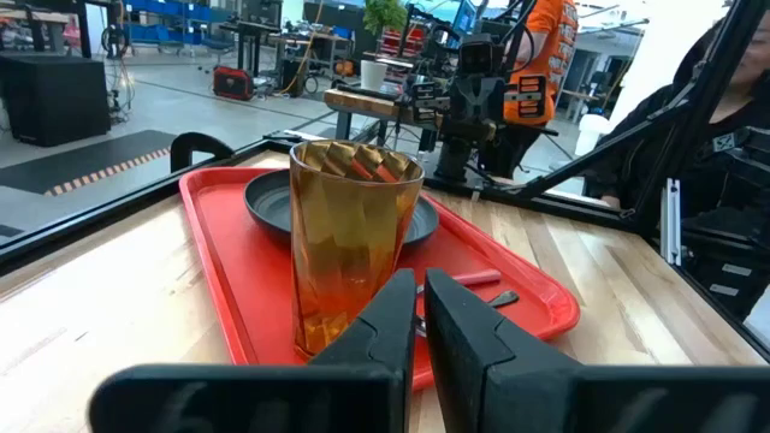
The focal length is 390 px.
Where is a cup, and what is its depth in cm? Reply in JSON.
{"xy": [355, 245], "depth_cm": 24.8}
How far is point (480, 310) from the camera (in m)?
0.08
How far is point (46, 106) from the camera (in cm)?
270.0
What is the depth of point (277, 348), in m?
0.31
